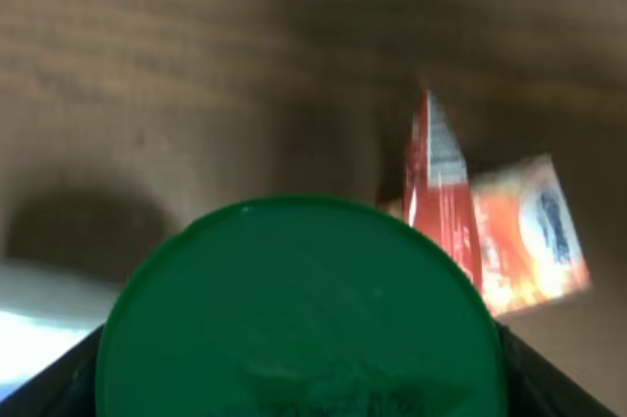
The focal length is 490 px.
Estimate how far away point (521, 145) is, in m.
0.23
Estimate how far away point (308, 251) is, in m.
0.08
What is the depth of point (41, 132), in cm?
22.0
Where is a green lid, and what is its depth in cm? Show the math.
Position in the image: (298, 349)
Edge pixels: (105, 330), (494, 330)
Size in pixels = 494 − 105 = 389 px
Real size ≈ 6.1 cm
Depth = focal length × real size / size in pixels = 490 × 6.1 / 389 = 7.7 cm
